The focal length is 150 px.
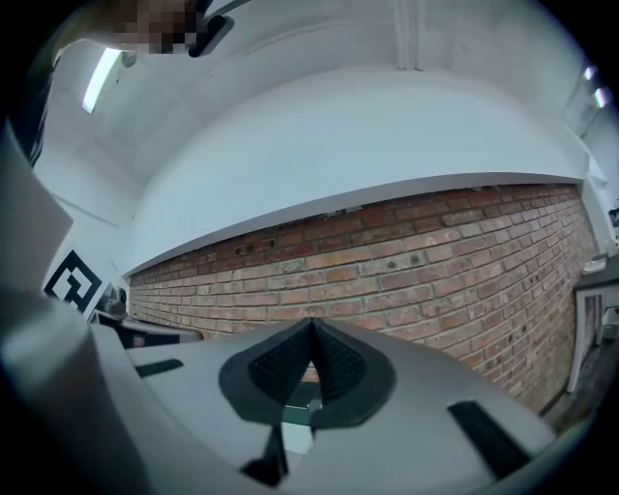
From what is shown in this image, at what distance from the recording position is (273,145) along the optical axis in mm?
624

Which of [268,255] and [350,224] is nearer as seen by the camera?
[350,224]

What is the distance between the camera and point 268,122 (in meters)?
0.738

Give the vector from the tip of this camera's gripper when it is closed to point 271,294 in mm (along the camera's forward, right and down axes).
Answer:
(459, -157, 132)

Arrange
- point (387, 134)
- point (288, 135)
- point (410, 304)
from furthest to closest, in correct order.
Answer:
point (288, 135) → point (387, 134) → point (410, 304)

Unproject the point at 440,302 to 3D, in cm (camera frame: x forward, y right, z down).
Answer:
(38.5, 43.3, 18.0)

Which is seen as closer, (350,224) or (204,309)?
(350,224)

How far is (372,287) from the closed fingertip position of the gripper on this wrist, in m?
0.428

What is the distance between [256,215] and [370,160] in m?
0.455

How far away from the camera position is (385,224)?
0.516m

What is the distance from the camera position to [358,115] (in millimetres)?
546

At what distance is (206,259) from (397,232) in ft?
3.158

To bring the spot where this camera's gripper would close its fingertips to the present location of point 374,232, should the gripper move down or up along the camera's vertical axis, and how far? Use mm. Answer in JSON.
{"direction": "up", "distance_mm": 113}

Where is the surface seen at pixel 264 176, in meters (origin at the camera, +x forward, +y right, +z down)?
(0.565, -0.199, -0.305)

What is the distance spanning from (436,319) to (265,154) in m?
0.973

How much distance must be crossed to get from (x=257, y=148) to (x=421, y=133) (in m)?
0.771

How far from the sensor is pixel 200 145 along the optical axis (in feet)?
3.259

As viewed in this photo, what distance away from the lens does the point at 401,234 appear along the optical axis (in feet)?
1.603

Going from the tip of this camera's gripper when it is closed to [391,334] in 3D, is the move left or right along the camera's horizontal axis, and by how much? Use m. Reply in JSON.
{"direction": "right", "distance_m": 0.266}

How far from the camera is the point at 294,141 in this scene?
1.935 feet

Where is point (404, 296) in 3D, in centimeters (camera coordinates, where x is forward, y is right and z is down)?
(42.9, 30.9, 15.9)

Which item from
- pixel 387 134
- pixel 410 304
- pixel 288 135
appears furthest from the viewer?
pixel 288 135

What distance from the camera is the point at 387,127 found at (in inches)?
18.89

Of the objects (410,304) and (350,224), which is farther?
(350,224)

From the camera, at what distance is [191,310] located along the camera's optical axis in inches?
26.67

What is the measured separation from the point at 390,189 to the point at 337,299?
417 millimetres

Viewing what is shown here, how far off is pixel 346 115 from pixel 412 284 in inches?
31.80
